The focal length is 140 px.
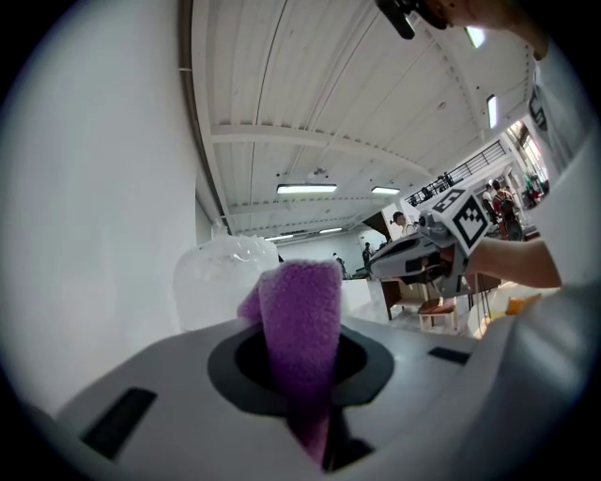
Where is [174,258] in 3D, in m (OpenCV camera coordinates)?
(-0.706, 0.109, 0.644)

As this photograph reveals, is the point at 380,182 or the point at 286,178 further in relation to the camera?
the point at 380,182

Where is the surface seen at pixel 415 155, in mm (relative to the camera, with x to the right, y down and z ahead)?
(2564, -1856, 2311)

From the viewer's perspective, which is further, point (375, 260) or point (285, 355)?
point (375, 260)

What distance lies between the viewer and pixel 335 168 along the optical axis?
96.32 inches

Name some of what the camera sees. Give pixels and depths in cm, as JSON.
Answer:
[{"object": "cloth", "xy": [300, 338], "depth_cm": 6.7}, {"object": "bottle", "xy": [218, 280], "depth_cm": 22.5}]

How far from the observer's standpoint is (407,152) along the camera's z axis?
7.229ft

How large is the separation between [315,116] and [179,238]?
72.32 inches

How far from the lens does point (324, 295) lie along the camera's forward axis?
2.74 inches

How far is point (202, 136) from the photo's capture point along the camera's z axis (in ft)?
3.436

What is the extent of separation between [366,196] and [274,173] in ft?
10.282

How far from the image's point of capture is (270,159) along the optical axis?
6.167 feet

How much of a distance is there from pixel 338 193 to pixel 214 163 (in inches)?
114.82

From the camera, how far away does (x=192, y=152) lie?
1.120 meters

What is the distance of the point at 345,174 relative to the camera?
2686mm

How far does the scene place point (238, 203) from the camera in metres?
2.734

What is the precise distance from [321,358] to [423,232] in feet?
0.743

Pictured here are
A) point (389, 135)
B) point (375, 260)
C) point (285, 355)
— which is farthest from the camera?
point (389, 135)
